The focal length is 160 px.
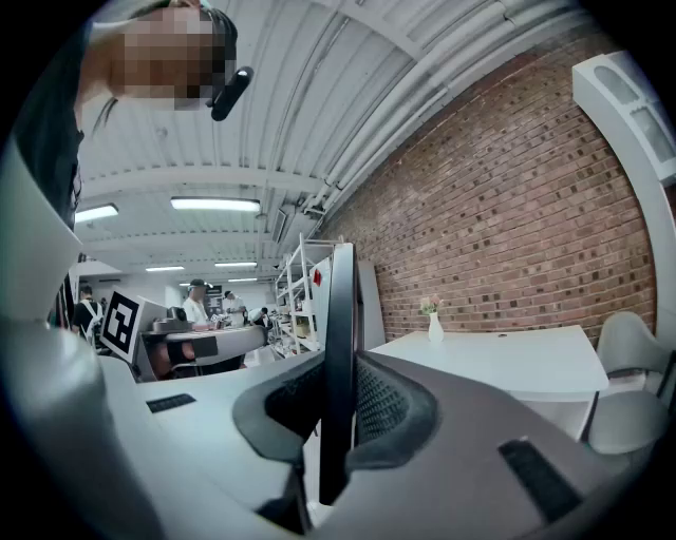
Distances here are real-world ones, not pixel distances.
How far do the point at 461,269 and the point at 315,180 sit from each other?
2250 millimetres

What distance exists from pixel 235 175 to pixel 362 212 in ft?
5.87

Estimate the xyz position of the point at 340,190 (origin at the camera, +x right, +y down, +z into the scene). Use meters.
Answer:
(-0.008, -1.110, 2.020)

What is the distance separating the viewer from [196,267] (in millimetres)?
3864

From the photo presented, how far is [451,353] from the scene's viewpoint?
730 millimetres

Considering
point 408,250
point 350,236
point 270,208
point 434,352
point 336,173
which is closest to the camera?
point 434,352

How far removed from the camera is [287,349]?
3.08 meters

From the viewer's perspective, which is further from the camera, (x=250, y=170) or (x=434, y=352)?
(x=250, y=170)

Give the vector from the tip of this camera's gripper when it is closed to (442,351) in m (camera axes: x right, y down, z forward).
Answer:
(0.596, 0.410, 0.688)

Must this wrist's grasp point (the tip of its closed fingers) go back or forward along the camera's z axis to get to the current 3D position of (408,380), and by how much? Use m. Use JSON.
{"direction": "back", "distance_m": 0.041}

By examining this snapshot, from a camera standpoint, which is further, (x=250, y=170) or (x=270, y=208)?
(x=270, y=208)

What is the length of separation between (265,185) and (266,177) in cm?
11.1

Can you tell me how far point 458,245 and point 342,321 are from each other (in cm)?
130.8

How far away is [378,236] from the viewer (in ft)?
5.86

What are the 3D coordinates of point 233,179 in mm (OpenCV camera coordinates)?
(-1437, -1249, 1743)

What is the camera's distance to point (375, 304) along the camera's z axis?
1.68 meters

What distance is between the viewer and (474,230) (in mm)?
927

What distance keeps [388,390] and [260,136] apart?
231.5 cm

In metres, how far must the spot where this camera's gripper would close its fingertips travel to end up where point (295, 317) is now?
2.75

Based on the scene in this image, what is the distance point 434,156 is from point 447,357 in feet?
5.05

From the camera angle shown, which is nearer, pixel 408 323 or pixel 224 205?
pixel 408 323

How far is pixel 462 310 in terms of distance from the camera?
40.41 inches

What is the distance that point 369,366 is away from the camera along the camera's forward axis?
0.280 feet

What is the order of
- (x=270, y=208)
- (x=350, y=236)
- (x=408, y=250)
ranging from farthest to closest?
(x=270, y=208)
(x=350, y=236)
(x=408, y=250)

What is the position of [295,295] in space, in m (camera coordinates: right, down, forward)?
(-0.802, 0.405, 2.728)

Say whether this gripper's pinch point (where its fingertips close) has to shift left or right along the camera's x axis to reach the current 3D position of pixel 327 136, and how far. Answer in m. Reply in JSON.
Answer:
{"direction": "left", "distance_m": 0.152}

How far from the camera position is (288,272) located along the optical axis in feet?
8.66
